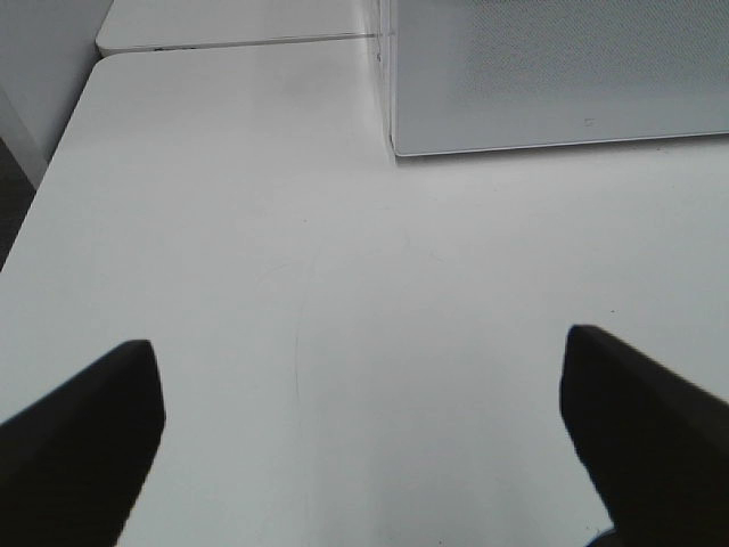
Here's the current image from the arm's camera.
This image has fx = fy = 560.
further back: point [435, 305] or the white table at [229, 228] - The white table at [229, 228]
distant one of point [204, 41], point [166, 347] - Point [204, 41]
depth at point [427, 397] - 0.39 m
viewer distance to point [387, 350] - 0.41 m
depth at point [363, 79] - 0.65 m
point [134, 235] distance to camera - 0.50 m
